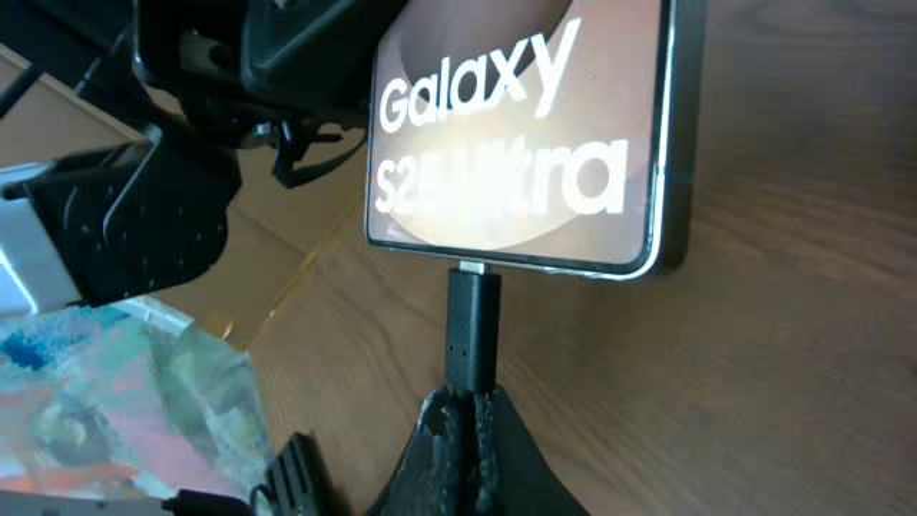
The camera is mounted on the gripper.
What distance separates the charger connector at column 470, row 323 from the camera (cm)? A rough figure will do. -> The camera sees the charger connector at column 470, row 323 at a depth of 9cm.
